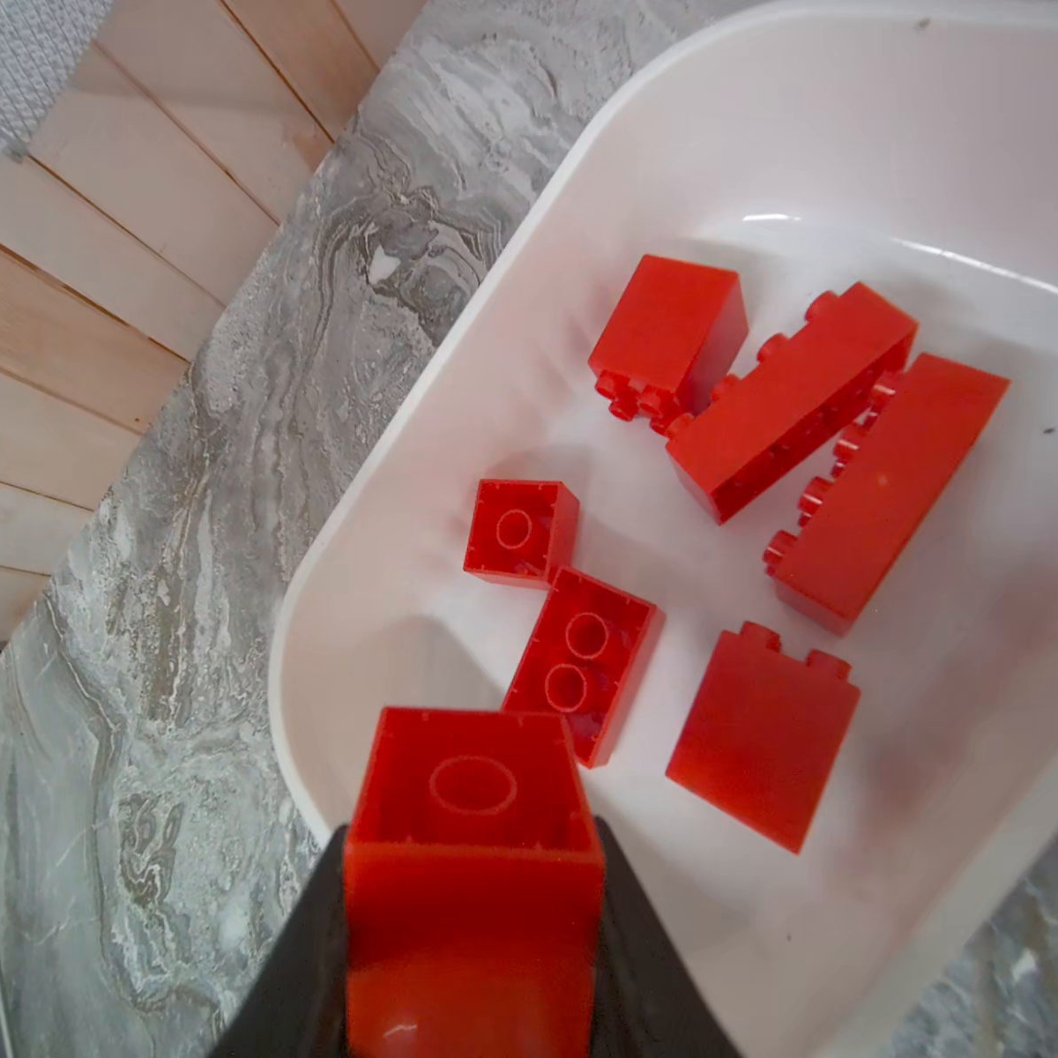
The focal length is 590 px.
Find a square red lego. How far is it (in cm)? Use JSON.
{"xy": [763, 736], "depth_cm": 13.9}
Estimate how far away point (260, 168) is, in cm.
40.9
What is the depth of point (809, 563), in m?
0.14
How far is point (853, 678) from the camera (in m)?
0.16
